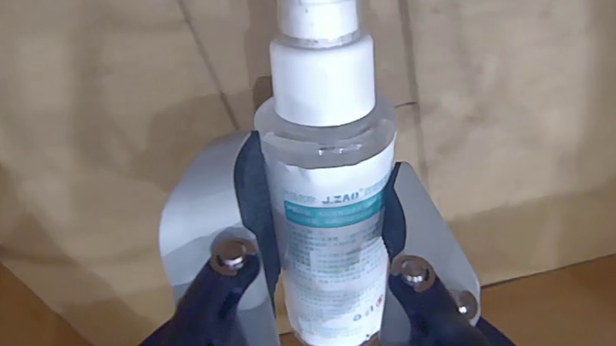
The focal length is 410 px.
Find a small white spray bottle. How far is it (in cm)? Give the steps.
Position in the image: (328, 131)
Edge pixels: (260, 138), (394, 115)
Size in the image = √((394 − 260)² + (138 − 115)²) = 136 px
True size ≈ 3.7 cm
Distance = focal length × true size / size in the image = 410 × 3.7 / 136 = 11.2 cm
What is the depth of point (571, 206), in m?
0.180
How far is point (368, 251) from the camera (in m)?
0.124
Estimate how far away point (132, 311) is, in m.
0.190
